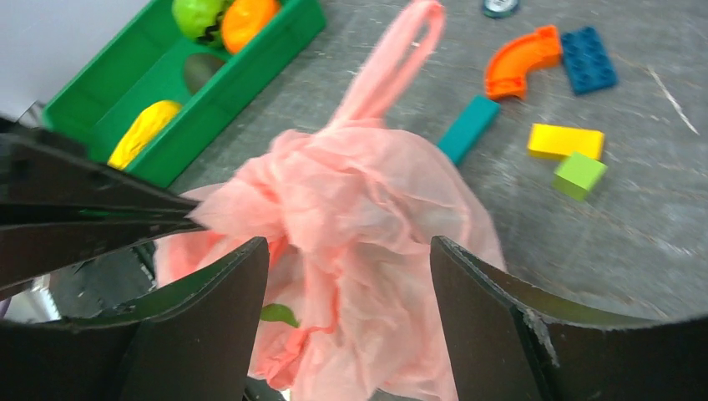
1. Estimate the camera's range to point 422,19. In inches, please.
Looks like 8.3 inches.
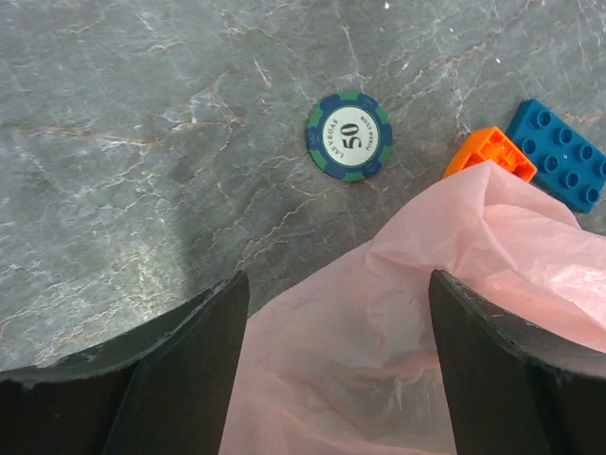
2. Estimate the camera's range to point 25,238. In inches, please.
Looks like 6.7 inches.
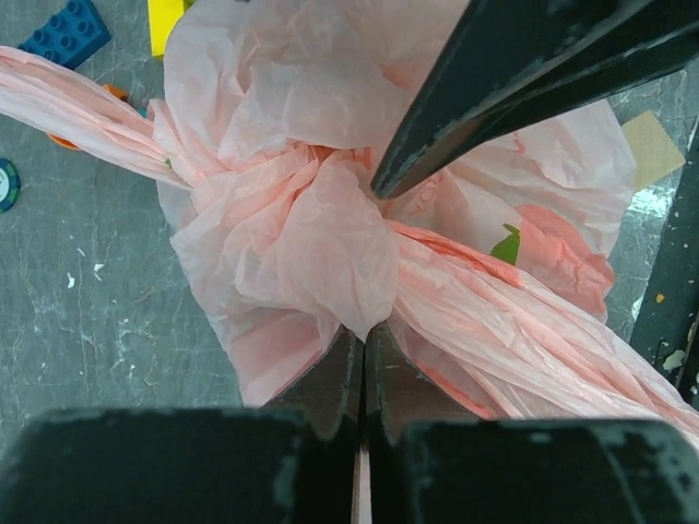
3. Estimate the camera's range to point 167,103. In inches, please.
Looks like 5.8 inches.
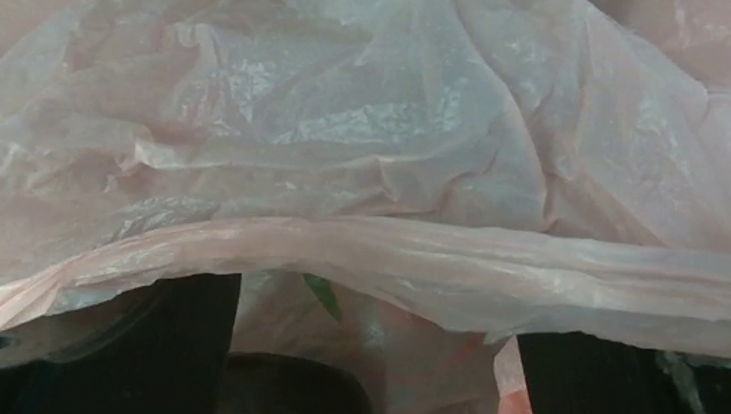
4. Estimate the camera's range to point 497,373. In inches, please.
Looks like 7.7 inches.
